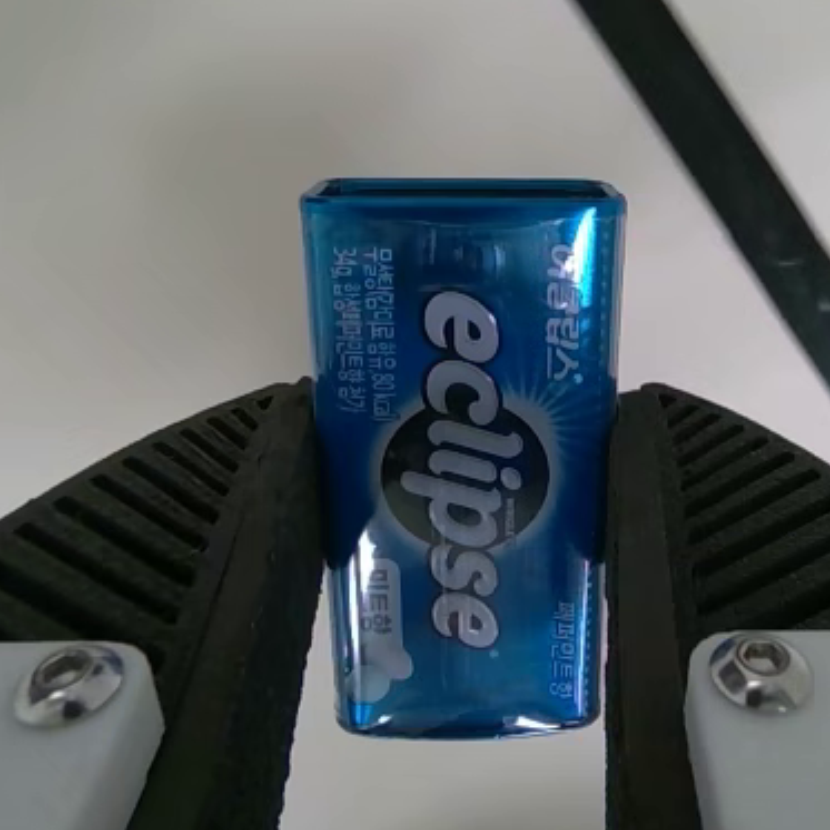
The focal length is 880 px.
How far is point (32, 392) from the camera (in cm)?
22.9
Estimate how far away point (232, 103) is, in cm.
21.6
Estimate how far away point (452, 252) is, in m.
0.101
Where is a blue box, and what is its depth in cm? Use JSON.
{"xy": [463, 297], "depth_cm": 10.3}
